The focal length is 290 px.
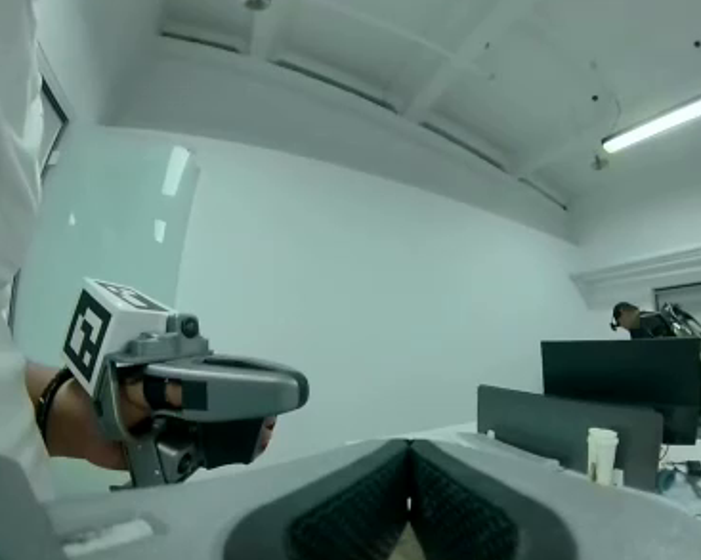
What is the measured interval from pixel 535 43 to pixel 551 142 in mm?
1223

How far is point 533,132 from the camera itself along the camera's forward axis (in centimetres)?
257.1

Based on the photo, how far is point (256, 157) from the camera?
207.1 centimetres

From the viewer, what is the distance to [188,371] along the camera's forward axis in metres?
0.18

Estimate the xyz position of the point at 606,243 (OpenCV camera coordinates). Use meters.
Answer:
(3.238, -0.522, 2.779)

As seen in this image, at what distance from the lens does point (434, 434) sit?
1234 mm

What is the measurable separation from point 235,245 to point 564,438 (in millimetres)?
2031

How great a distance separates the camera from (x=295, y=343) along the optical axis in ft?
6.08

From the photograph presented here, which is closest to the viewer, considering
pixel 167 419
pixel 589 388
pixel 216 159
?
pixel 167 419

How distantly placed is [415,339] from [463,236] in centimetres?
110.6

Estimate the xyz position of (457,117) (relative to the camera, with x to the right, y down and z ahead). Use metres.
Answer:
(1.068, -1.751, 2.695)

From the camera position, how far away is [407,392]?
6.518ft

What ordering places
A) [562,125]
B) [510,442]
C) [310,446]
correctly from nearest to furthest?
[510,442]
[310,446]
[562,125]

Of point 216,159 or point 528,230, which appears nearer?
point 216,159

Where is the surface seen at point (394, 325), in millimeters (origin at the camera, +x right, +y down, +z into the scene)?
(319, 340, 2086)

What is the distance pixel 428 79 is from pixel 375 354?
7.987 feet

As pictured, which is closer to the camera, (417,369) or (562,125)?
(417,369)

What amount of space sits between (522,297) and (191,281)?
2866 mm

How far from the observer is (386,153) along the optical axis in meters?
2.47

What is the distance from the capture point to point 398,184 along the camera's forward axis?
2414 millimetres

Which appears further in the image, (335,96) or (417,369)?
(335,96)

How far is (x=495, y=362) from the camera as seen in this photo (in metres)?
2.30

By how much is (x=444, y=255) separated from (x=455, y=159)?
114.8 cm
